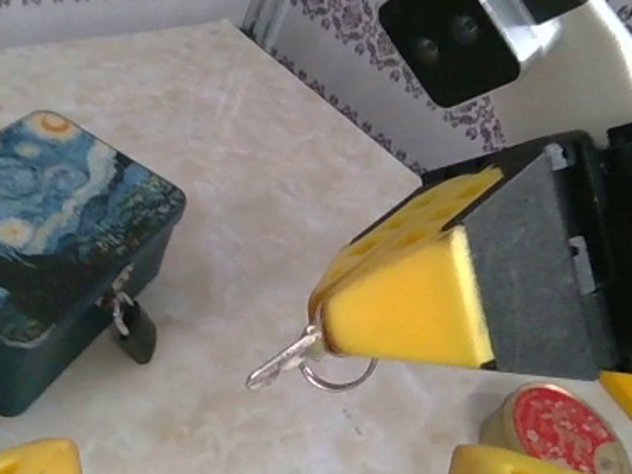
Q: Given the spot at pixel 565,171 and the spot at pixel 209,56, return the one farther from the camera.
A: spot at pixel 209,56
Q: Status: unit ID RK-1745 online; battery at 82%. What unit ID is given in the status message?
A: RK-1745
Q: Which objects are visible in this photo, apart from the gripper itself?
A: A painted box, a padlock, a key on a ring, and a round red-topped tin.
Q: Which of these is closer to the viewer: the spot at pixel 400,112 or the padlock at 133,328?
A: padlock at 133,328
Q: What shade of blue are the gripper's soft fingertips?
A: They are yellow, not blue.
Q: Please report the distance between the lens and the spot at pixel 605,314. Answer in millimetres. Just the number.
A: 183
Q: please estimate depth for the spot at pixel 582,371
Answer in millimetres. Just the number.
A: 171
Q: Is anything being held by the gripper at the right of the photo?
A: Yes, the gripper is holding something.
